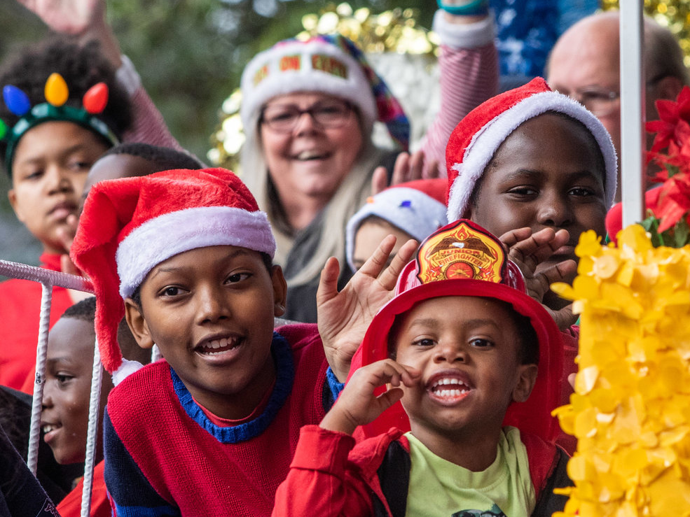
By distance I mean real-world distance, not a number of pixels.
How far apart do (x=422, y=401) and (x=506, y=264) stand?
0.29 meters

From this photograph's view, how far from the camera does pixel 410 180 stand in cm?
840

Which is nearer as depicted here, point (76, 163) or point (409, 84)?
point (76, 163)

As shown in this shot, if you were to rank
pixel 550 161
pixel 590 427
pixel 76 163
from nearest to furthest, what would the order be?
pixel 590 427 → pixel 550 161 → pixel 76 163

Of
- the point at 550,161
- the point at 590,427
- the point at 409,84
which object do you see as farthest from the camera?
the point at 409,84

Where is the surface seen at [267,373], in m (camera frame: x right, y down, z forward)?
(-0.15, 0.21, 5.80)

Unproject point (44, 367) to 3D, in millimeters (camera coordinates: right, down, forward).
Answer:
(-637, 232, 6592)

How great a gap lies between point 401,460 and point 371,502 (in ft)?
0.52

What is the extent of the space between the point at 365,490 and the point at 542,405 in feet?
2.56

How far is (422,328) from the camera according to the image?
16.5ft

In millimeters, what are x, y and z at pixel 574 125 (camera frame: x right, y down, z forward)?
(463, -269, 6263)

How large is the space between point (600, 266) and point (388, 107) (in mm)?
5640

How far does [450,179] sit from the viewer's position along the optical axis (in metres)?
6.80

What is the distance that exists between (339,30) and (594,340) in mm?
8805

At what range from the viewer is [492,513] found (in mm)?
4947

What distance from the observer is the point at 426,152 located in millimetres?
8890

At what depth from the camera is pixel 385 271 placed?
5.70 metres

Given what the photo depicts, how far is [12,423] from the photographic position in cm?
647

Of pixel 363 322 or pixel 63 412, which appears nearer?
pixel 363 322

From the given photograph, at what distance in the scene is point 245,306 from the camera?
18.4 feet

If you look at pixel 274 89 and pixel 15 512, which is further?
pixel 274 89

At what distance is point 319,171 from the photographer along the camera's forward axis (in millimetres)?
8968

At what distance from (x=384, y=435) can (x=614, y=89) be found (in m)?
3.34
